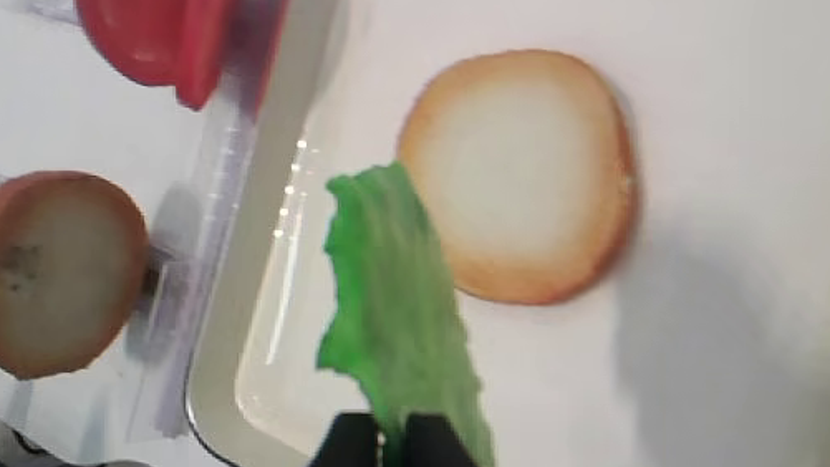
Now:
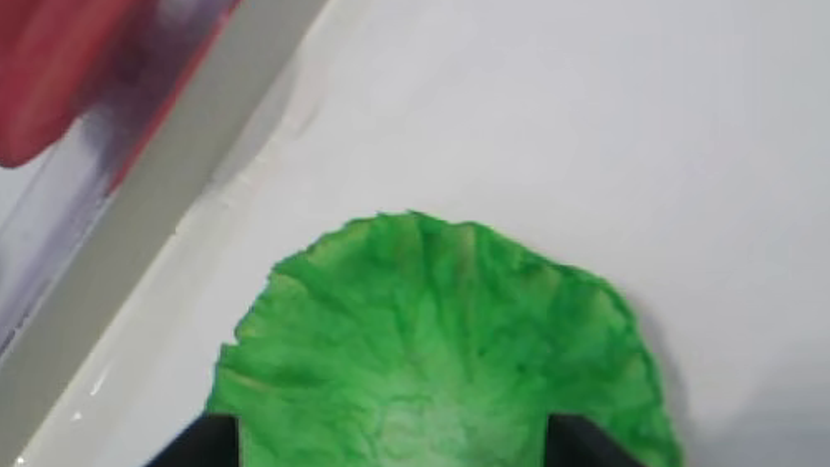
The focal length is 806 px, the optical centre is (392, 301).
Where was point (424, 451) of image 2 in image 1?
[505, 177]
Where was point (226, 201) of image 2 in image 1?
[330, 97]
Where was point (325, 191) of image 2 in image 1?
[392, 62]
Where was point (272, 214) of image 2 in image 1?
[363, 92]
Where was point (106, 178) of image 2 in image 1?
[248, 113]
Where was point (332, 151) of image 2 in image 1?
[388, 35]
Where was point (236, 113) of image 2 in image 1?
[318, 36]
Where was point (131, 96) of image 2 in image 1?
[246, 55]
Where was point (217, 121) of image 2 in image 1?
[308, 44]
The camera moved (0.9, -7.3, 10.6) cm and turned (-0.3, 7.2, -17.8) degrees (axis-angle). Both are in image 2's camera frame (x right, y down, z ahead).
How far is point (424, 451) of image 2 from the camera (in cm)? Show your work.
Match in image 1: (505, 177)
Lens distortion: small
Corrected for the turn = (505, 177) rotated by (0.3, -7.2, 17.8) degrees = (437, 199)
Shift in y = 199 - 451 = -252 px
Pixels from centre = 199 - 301 = -102 px
Depth = (focal length × move down - pixels from centre × move ahead) / shift = (806 × (-7.3) - (-102) × 10.6) / (-252) = (-5883.8 - (-1081.2)) / (-252) = -4802.6 / (-252) = 19.1 cm
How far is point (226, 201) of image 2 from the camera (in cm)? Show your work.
Match in image 1: (330, 97)
Lens distortion: small
Corrected for the turn = (330, 97) rotated by (0.3, -7.2, 17.8) degrees = (296, 65)
Shift in y = 65 - 201 = -136 px
Pixels from centre = 65 - 301 = -236 px
Depth = (focal length × move down - pixels from centre × move ahead) / shift = (806 × (-7.3) - (-236) × 10.6) / (-136) = (-5883.8 - (-2501.6)) / (-136) = -3382.2 / (-136) = 24.9 cm
